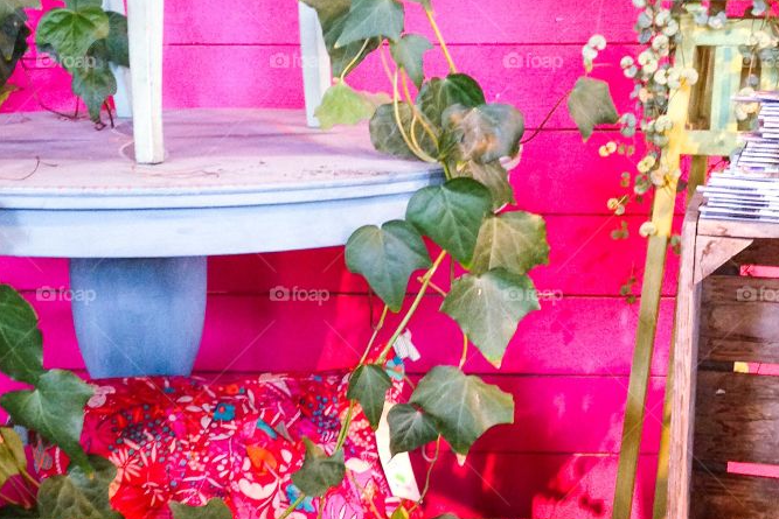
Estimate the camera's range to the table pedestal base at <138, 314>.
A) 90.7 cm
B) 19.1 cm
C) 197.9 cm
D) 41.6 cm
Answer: C
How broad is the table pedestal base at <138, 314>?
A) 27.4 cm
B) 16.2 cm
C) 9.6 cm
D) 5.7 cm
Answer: B
